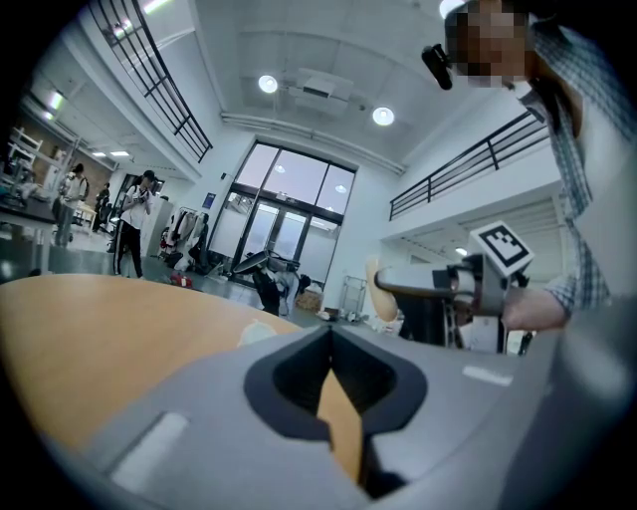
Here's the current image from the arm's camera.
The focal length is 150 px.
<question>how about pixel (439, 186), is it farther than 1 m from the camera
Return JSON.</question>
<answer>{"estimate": true}</answer>
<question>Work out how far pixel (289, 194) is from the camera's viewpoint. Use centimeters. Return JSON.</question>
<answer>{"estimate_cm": 377.5}</answer>
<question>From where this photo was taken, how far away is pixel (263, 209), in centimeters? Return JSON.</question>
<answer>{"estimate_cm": 366.4}</answer>
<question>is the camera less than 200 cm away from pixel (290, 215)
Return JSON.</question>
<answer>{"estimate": false}</answer>
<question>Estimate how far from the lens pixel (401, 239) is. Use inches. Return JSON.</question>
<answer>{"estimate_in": 148.7}</answer>
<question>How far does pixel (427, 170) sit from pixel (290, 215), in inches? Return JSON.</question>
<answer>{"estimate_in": 137.7}</answer>
